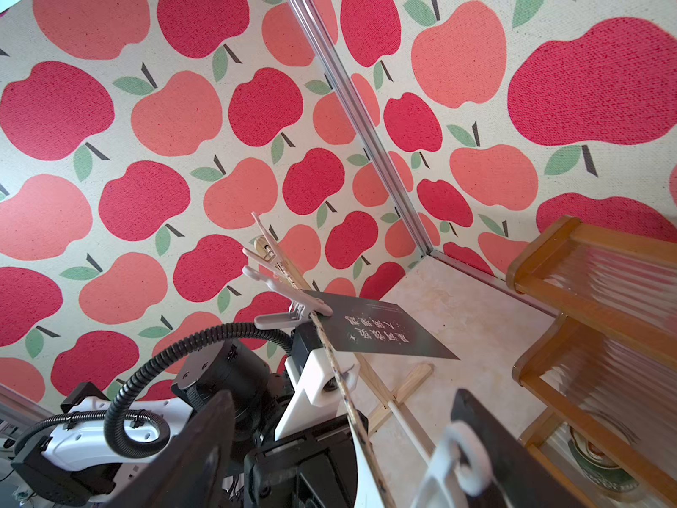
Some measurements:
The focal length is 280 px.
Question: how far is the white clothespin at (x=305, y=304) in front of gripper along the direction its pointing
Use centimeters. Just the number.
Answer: 11.0

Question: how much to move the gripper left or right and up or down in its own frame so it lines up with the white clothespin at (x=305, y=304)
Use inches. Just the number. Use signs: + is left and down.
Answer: +1.1, +1.7

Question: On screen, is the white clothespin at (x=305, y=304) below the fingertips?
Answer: no

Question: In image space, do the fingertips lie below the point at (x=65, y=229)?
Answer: yes

